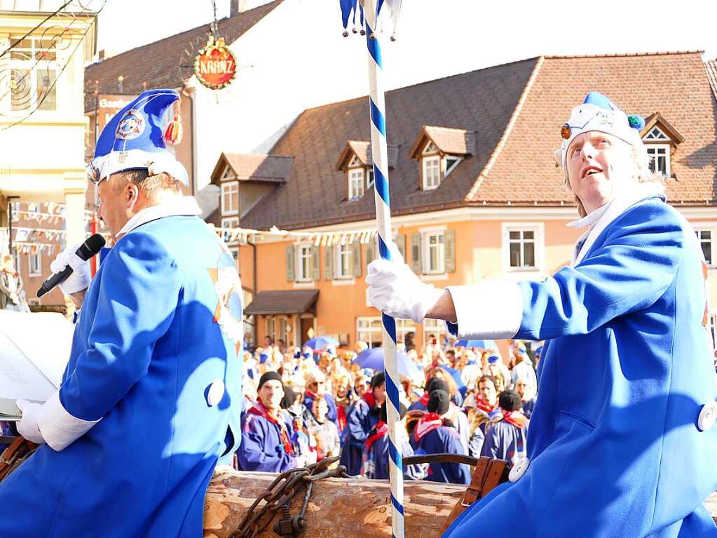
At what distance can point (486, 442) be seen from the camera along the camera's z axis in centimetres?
911

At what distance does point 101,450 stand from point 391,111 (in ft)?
124

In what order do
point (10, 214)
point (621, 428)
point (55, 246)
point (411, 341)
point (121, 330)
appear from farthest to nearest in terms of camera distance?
point (55, 246)
point (411, 341)
point (10, 214)
point (121, 330)
point (621, 428)

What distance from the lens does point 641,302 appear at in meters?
2.79

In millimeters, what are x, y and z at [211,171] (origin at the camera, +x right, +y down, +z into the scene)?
(-5644, -3736, 43438)

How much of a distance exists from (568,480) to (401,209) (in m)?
33.5

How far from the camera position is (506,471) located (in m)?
3.30

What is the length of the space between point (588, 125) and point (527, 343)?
22.2 meters

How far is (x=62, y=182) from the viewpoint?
2155 cm

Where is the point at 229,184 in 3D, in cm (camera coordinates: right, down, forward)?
(-478, -312, 4197)

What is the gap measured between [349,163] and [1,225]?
1633 centimetres

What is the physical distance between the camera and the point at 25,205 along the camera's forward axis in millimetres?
44844

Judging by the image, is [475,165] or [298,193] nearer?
[475,165]

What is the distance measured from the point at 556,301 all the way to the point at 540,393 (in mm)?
442

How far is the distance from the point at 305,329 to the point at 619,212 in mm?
37196

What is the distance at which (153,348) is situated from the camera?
371cm

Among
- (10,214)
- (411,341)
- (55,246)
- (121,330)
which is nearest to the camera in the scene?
(121,330)

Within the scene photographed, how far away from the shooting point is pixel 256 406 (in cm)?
881

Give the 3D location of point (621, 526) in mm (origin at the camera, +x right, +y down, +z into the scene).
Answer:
(639, 626, 2756)

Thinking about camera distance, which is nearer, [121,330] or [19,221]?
[121,330]

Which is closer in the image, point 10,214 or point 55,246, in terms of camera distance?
point 10,214

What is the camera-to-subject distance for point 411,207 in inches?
1410

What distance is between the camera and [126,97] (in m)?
32.1
